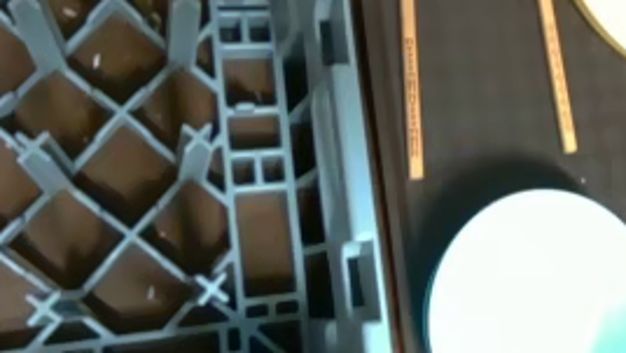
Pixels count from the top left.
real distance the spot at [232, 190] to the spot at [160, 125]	4.4 centimeters
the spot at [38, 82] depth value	35.1 centimeters
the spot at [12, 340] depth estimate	33.3 centimeters
